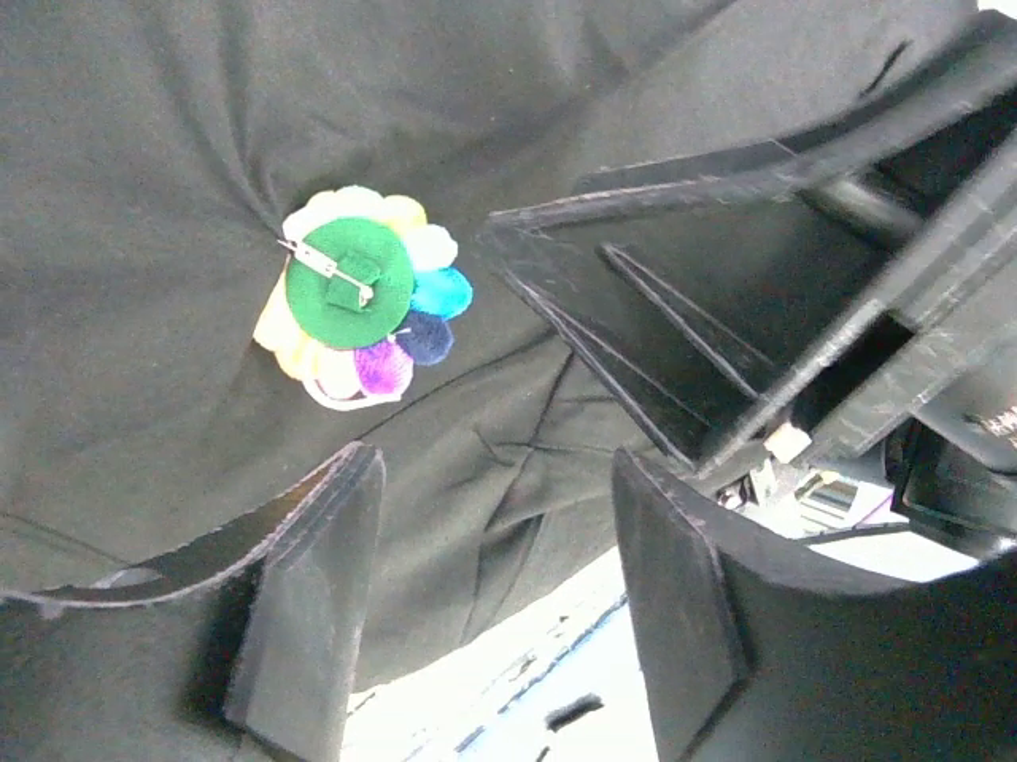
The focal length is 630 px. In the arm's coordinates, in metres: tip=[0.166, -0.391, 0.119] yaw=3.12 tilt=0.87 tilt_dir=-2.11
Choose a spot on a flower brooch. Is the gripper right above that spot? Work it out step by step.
Flower brooch: at (363, 294)
Where the gripper would land: (386, 409)
Gap right in the picture ≈ -0.010 m
Gap up in the picture ≈ 0.039 m
Picture right, in the arm's axes = (cos(yaw), sin(yaw)) = (cos(3.12), sin(3.12)) = (-1.000, 0.022)
Picture up, in the arm's axes = (-sin(yaw), cos(yaw)) = (-0.022, -1.000)
Move = gap right · picture right + gap up · picture up = -0.010 · (-1.000, 0.022) + 0.039 · (-0.022, -1.000) = (0.009, -0.039) m
Target = tip + move = (0.166, -0.391) + (0.009, -0.039) = (0.175, -0.430) m
Distance to move = √(0.009² + (-0.039)²) = 0.040 m
Lined up (within 0.02 m)? 0.040 ≥ 0.02, so no
